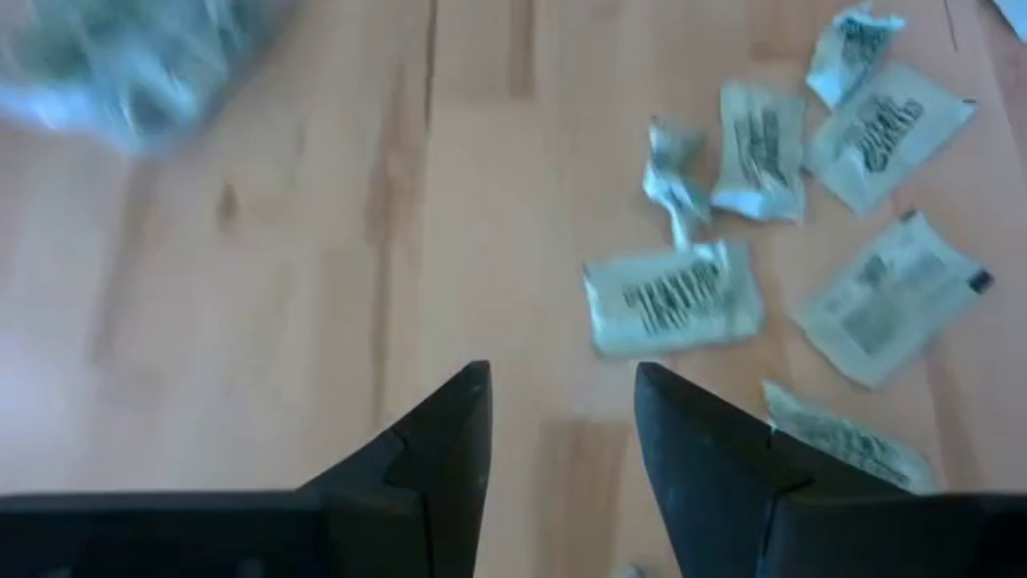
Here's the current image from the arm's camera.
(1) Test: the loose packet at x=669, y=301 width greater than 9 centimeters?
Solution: no
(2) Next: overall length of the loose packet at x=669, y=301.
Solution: 5.9 centimeters
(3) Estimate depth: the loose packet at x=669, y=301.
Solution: 18.1 centimeters
